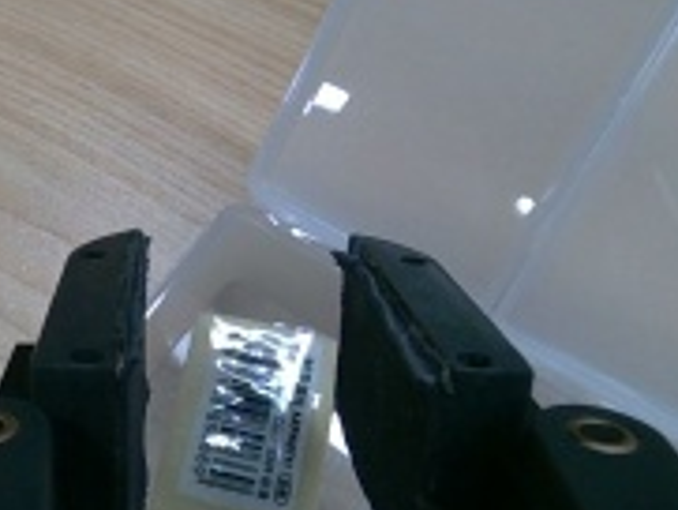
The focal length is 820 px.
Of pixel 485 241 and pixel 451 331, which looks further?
pixel 485 241

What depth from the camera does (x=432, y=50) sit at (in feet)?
0.414

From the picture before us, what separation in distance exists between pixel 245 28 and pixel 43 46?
0.044 meters

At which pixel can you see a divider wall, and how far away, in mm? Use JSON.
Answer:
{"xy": [657, 69], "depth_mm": 122}

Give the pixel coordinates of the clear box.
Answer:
[586,148]

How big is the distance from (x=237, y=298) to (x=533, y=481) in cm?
7.8

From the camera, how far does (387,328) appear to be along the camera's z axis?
85 mm

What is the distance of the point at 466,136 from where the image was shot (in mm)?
128

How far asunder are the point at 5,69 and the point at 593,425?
0.137 meters

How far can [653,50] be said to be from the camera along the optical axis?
0.400 ft

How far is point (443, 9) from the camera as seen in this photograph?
0.125 meters

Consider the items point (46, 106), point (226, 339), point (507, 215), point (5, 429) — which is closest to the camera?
point (5, 429)

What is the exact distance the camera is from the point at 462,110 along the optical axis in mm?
127

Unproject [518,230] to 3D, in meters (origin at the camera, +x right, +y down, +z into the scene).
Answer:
(0.026, -0.004, 0.132)

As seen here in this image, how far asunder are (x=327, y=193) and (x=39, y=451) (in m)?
0.078

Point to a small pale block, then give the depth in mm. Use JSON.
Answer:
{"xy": [249, 436], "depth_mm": 93}

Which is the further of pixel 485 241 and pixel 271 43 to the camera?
pixel 271 43

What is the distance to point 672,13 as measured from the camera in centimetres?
12.0

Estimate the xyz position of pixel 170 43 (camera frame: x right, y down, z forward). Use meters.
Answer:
(-0.037, -0.046, 0.174)

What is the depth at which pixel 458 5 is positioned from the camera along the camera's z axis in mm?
124
